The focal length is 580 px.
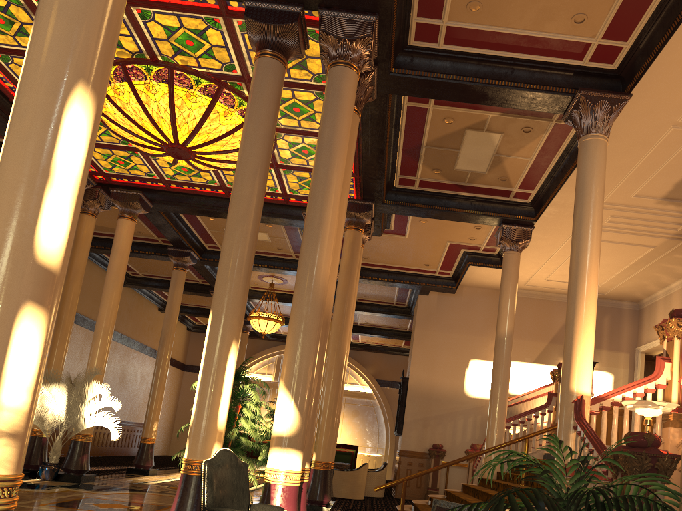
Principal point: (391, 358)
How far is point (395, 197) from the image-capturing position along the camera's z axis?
439 inches

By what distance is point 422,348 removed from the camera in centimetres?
1686

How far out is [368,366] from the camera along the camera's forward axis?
28.0 m

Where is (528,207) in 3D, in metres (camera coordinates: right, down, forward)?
(2.69, -2.91, 11.14)

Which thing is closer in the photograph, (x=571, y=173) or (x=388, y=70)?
(x=388, y=70)

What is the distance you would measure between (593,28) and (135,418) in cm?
2114

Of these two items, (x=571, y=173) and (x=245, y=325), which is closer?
(x=571, y=173)

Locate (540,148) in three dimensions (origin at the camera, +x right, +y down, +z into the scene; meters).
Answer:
(2.39, -3.33, 9.18)

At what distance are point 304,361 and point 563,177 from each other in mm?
6045

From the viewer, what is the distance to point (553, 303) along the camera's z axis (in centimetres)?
1694

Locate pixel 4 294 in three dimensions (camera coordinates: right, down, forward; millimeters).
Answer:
(-1601, -268, 2420)

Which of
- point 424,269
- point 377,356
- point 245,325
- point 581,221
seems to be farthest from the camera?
point 377,356

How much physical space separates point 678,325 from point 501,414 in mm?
4542

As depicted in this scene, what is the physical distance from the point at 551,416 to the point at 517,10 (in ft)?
24.5

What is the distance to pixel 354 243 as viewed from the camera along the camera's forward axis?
11076 mm

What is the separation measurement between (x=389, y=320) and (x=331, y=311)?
1527 centimetres

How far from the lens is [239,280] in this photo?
600 centimetres

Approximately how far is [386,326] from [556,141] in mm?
14588

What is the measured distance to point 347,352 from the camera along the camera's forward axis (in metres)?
11.7

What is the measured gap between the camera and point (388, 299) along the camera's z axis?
62.7 feet

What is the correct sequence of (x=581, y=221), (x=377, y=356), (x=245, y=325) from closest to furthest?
1. (x=581, y=221)
2. (x=245, y=325)
3. (x=377, y=356)

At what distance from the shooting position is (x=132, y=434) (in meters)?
22.6

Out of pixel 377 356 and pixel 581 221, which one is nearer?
pixel 581 221
